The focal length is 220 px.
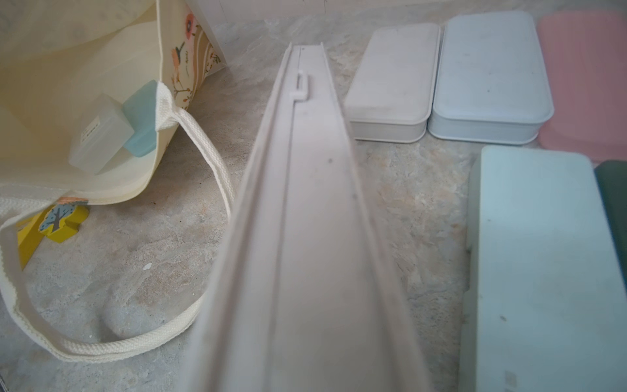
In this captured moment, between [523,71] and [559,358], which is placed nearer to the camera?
[559,358]

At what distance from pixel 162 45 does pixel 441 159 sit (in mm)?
266

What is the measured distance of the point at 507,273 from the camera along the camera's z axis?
0.431ft

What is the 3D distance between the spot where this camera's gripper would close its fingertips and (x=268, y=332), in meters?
0.056

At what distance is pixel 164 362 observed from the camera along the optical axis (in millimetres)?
169

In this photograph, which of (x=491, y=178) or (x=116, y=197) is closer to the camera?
(x=491, y=178)

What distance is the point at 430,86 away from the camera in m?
0.232

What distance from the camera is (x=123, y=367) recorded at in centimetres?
17.5

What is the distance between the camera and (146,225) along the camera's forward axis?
0.255m

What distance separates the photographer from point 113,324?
197 millimetres

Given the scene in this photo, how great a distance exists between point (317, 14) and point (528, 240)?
56.2 cm

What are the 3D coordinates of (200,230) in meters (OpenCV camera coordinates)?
(-0.110, 0.025, 0.232)

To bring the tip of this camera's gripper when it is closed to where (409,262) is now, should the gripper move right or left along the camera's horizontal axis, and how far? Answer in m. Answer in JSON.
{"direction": "right", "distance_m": 0.080}

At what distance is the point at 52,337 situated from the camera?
6.66 inches

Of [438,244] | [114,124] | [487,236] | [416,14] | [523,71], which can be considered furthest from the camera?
[416,14]

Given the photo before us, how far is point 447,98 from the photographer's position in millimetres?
215

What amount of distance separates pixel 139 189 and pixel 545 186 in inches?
13.30

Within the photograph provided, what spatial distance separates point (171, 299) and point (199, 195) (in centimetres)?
11.0

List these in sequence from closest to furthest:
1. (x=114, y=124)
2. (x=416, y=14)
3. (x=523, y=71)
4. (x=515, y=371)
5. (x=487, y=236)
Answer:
(x=515, y=371), (x=487, y=236), (x=523, y=71), (x=114, y=124), (x=416, y=14)

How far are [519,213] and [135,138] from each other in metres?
0.369

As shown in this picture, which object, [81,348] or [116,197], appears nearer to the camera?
[81,348]

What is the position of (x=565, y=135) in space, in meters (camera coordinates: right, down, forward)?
(0.215, -0.054, 0.181)

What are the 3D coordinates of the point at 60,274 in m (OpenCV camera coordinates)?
(-0.272, 0.072, 0.244)

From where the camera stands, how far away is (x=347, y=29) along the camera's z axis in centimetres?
42.1

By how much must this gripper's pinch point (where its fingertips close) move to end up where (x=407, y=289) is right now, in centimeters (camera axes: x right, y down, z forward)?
(7.4, 0.6, 6.4)

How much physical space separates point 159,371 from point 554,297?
26.3 centimetres

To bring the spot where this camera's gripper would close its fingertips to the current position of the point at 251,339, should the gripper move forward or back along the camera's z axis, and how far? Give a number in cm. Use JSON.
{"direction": "back", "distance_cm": 5.0}
